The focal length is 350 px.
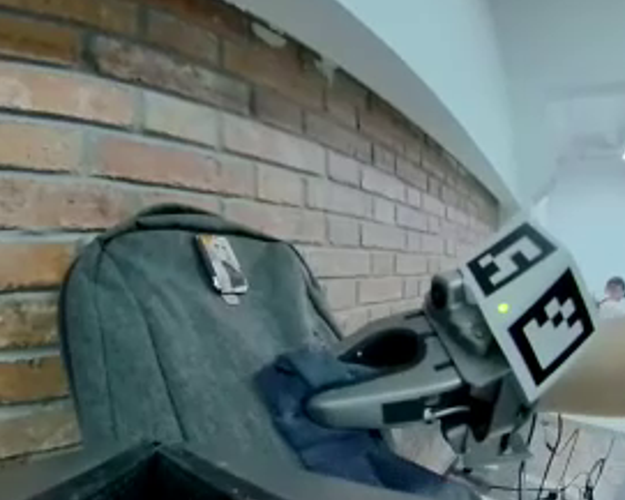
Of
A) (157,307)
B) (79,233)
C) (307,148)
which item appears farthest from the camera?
(307,148)

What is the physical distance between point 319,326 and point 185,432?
186 mm

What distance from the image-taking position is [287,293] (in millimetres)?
362

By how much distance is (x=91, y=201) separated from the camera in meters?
0.296

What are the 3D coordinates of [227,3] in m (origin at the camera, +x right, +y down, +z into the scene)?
(-0.092, -0.364, 0.456)

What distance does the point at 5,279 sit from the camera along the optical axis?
0.729 ft

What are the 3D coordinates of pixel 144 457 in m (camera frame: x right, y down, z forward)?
(-0.043, 0.061, 0.082)

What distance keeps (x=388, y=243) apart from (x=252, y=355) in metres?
0.623

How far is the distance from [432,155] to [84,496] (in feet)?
3.883

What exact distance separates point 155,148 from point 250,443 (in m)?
0.318

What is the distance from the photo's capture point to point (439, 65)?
729mm

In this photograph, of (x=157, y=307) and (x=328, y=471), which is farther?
(x=157, y=307)

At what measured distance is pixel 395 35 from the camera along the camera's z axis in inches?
21.88

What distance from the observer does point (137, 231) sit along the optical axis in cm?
27.9

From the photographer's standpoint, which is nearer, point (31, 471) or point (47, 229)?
point (31, 471)

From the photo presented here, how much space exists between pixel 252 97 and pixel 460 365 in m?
0.428

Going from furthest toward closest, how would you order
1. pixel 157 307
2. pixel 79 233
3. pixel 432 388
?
pixel 79 233 → pixel 157 307 → pixel 432 388

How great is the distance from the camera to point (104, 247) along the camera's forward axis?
243mm

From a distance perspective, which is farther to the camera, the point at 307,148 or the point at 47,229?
the point at 307,148

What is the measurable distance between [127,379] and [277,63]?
0.524 metres

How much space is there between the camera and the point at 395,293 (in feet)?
2.930

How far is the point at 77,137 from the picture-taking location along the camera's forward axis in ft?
0.927

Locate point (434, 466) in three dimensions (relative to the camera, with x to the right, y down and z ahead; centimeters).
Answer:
(60.6, 91.1, 148.4)
